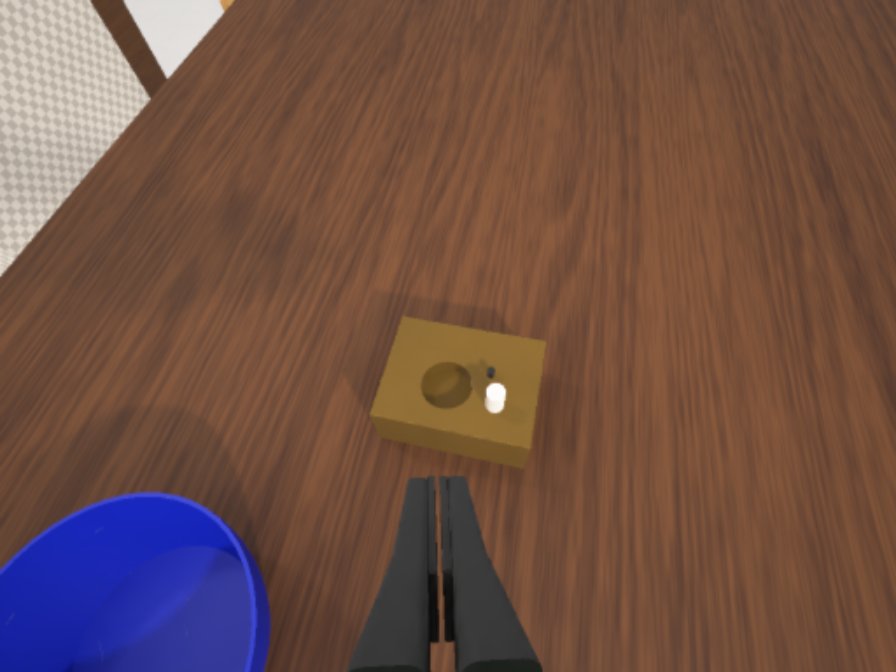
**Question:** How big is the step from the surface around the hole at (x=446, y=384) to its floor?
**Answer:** About 1.0 cm.

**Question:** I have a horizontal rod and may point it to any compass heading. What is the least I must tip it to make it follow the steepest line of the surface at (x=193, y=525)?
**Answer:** About 73 degrees.

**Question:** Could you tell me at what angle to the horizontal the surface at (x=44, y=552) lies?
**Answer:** About 82 degrees.

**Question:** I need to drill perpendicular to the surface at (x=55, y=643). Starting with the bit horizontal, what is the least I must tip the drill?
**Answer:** About 20 degrees.

